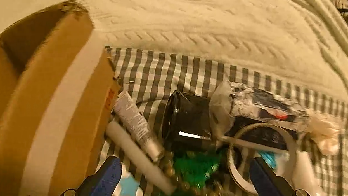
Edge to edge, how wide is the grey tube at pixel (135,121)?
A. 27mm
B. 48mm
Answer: A.
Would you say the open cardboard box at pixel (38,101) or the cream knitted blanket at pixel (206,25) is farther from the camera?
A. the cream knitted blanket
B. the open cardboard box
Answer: A.
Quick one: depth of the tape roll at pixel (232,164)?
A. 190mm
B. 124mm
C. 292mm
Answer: A.
